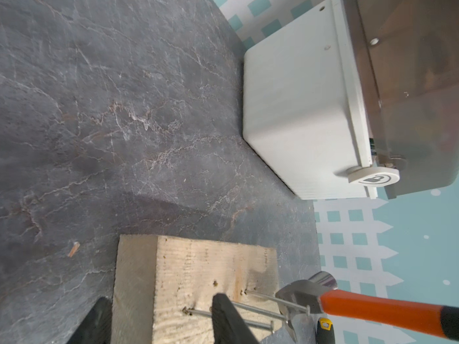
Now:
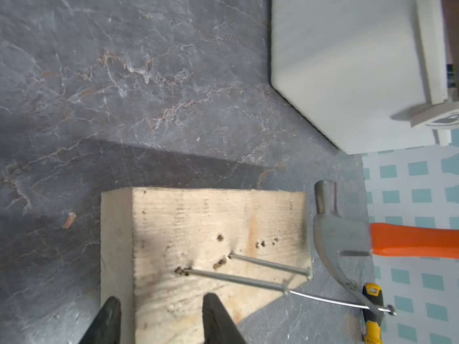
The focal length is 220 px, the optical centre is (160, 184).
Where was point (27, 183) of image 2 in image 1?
[40, 213]
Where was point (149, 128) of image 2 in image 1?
[146, 168]
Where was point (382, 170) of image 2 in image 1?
[329, 214]
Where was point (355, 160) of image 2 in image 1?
[308, 204]
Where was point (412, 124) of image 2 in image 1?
[349, 180]
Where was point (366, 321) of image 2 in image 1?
out of view
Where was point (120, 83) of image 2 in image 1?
[125, 128]
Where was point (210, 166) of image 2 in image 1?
[193, 204]
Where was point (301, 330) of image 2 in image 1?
out of view
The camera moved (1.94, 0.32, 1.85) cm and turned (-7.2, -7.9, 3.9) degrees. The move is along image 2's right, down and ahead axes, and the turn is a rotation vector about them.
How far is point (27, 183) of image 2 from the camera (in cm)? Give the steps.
Match in image 1: (40, 213)
Lens distortion: small
Corrected for the turn = (40, 213) rotated by (7.2, 7.9, -3.9) degrees = (79, 191)
Disparity in x = 79 − 27 = 52 px
Pixels from centre = 79 − 160 = -81 px
Depth = (focal length × move right − pixels from centre × move ahead) ÷ disparity = (220 × 1.94 − (-81) × 1.85) ÷ 52 = (426.8 − (-149.85)) ÷ 52 = 576.65 ÷ 52 = 11.1 cm
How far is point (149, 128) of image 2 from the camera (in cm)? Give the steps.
Match in image 1: (146, 168)
Lens distortion: small
Corrected for the turn = (146, 168) rotated by (7.2, 7.9, -3.9) degrees = (174, 140)
Disparity in x = 174 − 149 = 25 px
Pixels from centre = 174 − 160 = 14 px
Depth = (focal length × move right − pixels from centre × move ahead) ÷ disparity = (220 × 1.94 − 14 × 1.85) ÷ 25 = (426.8 − 25.9) ÷ 25 = 400.9 ÷ 25 = 16.0 cm
